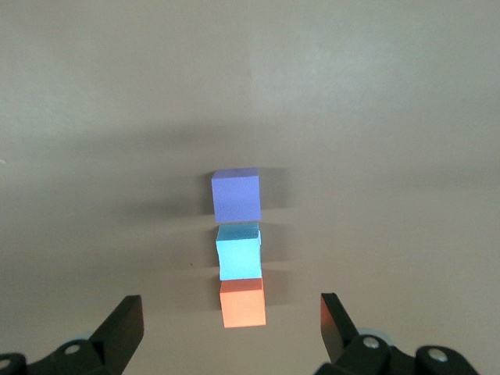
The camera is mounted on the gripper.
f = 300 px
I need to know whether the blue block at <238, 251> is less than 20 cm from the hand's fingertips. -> No
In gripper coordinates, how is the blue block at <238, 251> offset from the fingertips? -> Left by 0.5 cm, down by 5.6 cm, forward by 25.0 cm
